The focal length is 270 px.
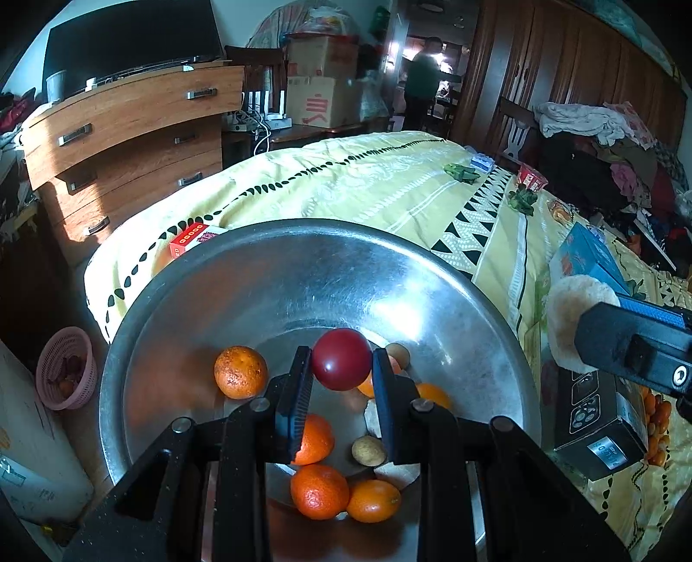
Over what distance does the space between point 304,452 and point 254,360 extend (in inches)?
2.90

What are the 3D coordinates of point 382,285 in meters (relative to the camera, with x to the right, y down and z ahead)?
(0.034, -0.003, 0.241)

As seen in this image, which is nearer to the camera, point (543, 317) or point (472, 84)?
point (543, 317)

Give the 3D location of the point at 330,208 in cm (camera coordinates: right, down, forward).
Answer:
(-2.6, -13.2, 42.1)

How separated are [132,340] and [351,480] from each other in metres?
0.174

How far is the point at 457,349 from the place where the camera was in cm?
21.3

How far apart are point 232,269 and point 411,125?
2786 mm

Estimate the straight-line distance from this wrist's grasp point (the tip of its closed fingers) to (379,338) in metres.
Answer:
0.121

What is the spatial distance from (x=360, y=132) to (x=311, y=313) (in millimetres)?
1874

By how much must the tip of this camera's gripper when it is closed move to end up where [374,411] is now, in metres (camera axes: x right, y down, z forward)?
(0.021, 0.054, 0.046)

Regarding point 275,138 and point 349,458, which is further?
point 275,138

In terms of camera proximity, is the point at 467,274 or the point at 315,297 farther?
the point at 467,274

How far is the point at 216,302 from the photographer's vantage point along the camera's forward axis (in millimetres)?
186

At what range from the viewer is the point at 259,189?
41.9 cm

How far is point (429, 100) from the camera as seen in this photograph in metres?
2.000

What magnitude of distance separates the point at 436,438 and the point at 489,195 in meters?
0.788

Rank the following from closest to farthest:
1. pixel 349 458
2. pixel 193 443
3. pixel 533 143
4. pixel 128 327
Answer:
pixel 193 443
pixel 128 327
pixel 349 458
pixel 533 143

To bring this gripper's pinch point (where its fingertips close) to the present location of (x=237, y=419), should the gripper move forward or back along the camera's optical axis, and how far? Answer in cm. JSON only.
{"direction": "back", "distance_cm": 6.2}

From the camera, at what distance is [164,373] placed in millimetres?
141

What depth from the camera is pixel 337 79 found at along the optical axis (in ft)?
3.840

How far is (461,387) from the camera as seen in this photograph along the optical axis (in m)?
0.201

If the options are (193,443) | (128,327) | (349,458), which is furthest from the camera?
(349,458)

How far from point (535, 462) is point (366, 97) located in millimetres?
2061

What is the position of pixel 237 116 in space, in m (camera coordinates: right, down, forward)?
(-0.509, -0.806, 0.978)

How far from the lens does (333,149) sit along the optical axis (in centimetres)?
63.4

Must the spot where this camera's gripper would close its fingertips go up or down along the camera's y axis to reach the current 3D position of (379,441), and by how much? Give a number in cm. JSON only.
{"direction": "down", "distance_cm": 7.3}

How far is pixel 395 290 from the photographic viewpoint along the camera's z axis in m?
0.240
